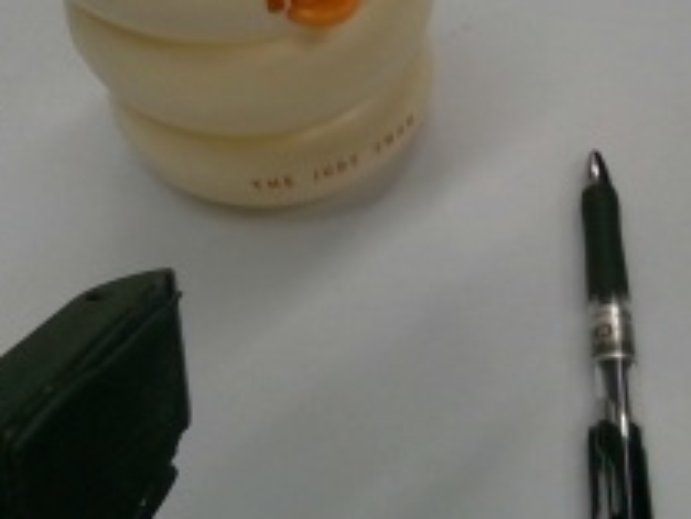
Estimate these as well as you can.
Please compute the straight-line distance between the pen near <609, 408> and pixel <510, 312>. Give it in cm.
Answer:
Straight line: 3.9 cm.
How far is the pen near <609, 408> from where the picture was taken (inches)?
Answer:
7.1 in from the camera.
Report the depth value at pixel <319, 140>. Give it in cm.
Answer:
Somewhere near 19.7 cm.
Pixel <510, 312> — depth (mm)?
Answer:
I'd estimate 204 mm.
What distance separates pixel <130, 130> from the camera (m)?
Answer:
I'd estimate 0.209 m.
